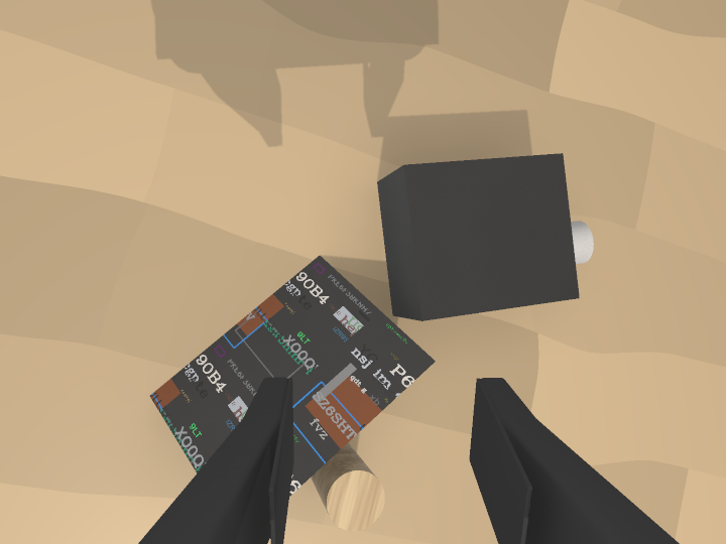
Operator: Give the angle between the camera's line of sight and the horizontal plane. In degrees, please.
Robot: 76
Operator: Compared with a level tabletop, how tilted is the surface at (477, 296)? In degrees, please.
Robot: 0
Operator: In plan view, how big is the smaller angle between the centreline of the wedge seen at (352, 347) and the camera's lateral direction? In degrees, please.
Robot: 40
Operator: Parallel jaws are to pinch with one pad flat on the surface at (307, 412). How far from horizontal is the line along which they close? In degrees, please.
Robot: 46
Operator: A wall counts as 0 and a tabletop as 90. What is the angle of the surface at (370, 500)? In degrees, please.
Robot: 90
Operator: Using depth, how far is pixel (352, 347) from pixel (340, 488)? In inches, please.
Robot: 2.2
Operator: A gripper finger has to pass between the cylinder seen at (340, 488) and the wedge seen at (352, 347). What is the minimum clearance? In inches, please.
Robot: 0.4
